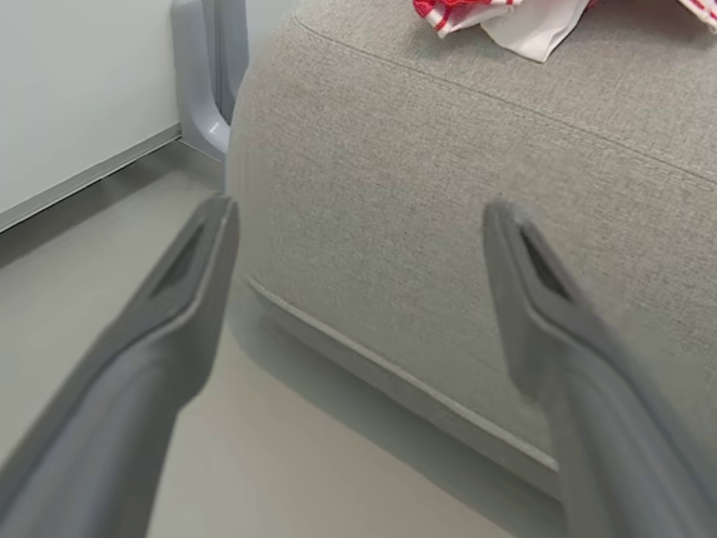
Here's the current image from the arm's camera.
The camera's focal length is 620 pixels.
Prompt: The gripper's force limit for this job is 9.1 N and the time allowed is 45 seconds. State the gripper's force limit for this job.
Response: 9.1 N

Prompt: I'm trying to figure out if the point at [106, 422] or the point at [265, 219] is closer to the camera. Which? Tell me briefly.
Response: The closer one is the point at [106, 422].

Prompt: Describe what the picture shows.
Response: Two grey gripper fingers point toward a grey upholstered piece of furniture with red and white cloth on top, standing on a smooth grey floor near a white panel.

Prompt: How far is the point near [203, 4] from me, looking through this camera? Tell me briefly.
Response: Maybe 65.0 cm.

Prompt: I need to know: is the point at [354, 25] over 60 cm from the camera?
Response: no

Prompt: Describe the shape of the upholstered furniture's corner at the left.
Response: Smoothly rounded.

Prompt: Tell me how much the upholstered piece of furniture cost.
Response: I can't tell its price from the photo.

